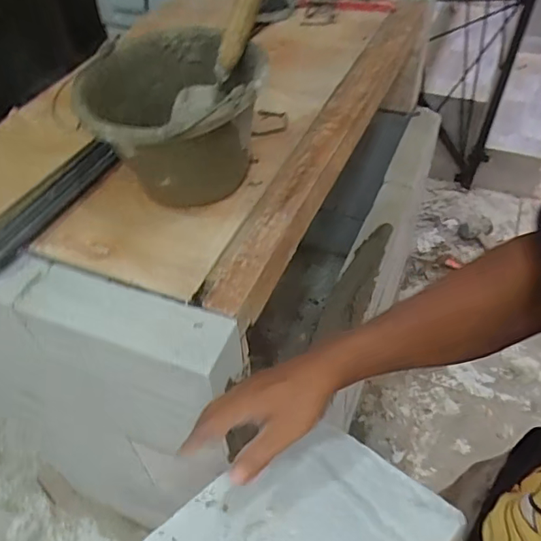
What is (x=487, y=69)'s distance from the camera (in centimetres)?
180.5

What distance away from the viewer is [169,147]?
1.779 feet

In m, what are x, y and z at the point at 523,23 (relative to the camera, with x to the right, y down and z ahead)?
(0.828, -0.811, 1.620)

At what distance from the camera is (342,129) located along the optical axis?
2.598 ft

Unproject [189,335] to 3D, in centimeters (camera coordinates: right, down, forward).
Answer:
(-8.9, 7.1, 54.2)

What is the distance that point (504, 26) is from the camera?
1649mm

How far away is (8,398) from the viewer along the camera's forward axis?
2.777ft

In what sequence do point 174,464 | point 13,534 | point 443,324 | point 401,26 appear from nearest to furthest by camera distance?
1. point 443,324
2. point 174,464
3. point 401,26
4. point 13,534

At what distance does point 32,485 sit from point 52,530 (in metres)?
0.14

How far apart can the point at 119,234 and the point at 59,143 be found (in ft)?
0.88

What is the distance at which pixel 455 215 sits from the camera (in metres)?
1.97

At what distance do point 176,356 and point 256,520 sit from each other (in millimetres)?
179

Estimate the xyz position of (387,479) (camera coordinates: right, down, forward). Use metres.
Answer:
(0.114, 0.204, 0.482)

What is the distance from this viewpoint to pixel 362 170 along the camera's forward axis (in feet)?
4.99

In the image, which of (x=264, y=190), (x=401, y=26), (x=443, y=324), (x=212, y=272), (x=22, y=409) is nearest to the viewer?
(x=443, y=324)

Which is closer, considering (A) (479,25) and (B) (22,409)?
(B) (22,409)

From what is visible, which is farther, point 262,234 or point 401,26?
point 401,26

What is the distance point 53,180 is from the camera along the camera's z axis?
638mm

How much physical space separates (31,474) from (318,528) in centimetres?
114.1

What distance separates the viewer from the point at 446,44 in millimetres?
1846

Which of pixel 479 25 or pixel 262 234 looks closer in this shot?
pixel 262 234

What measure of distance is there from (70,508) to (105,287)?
3.060 feet

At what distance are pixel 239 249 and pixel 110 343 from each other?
188 mm
